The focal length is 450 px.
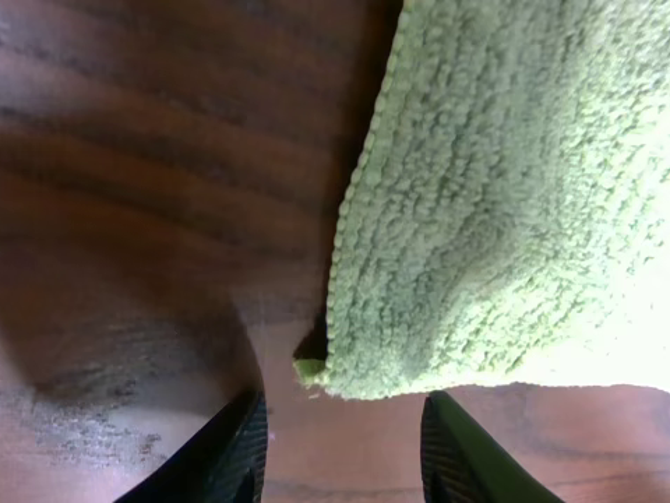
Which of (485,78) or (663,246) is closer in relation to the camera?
(485,78)

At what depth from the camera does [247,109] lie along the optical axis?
0.067m

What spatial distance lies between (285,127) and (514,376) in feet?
0.289

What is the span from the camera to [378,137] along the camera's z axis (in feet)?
0.246

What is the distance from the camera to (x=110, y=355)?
0.078 m

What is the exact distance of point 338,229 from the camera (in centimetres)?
8.2

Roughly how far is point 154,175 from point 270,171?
0.057 ft

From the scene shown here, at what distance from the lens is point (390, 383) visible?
102mm

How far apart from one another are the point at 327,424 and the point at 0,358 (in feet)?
0.224

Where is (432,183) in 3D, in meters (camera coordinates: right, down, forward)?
(0.017, -0.012, 0.082)

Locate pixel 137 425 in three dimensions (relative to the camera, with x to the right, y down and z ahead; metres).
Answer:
(-0.038, 0.034, 0.088)

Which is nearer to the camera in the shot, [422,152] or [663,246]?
[422,152]

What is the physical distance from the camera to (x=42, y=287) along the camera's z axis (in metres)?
0.068

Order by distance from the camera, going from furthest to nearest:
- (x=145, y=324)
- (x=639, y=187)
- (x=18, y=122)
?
(x=639, y=187) > (x=145, y=324) > (x=18, y=122)

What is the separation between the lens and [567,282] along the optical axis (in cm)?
10.7

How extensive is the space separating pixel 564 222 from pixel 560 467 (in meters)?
0.127

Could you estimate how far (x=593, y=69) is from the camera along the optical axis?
0.272 ft
